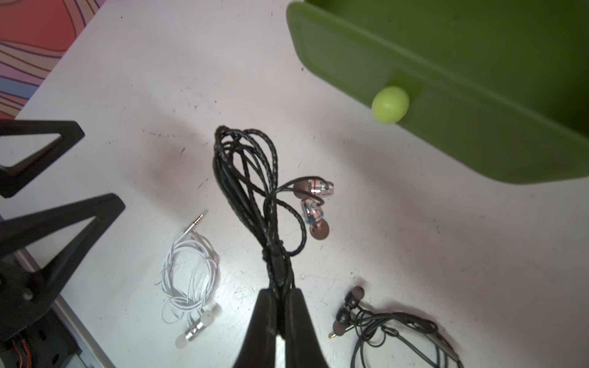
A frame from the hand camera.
Q: how far away is the point at (x=143, y=354) from the camera in this shot
A: 9.2 inches
Q: Range to the table at (x=160, y=95)?
A: 12.5 inches
Q: What distance is the point at (x=339, y=349) from the camera at?
A: 8.0 inches
